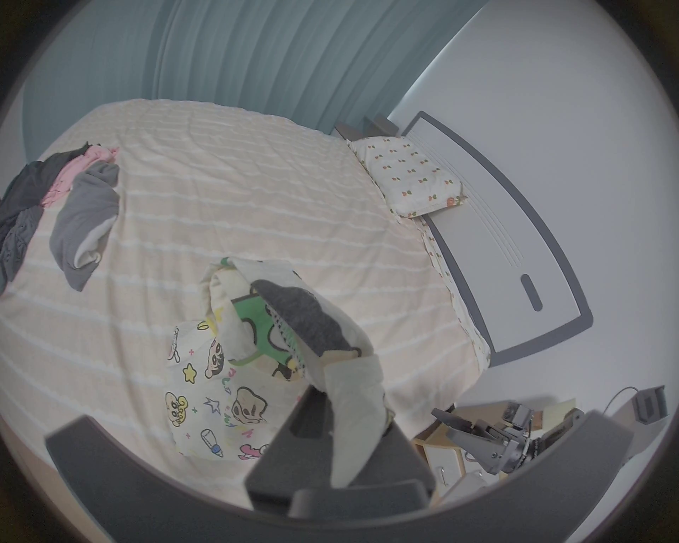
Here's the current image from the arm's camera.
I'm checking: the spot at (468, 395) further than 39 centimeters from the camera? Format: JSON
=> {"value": true}
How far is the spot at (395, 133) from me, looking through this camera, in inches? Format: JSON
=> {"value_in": 43.2}
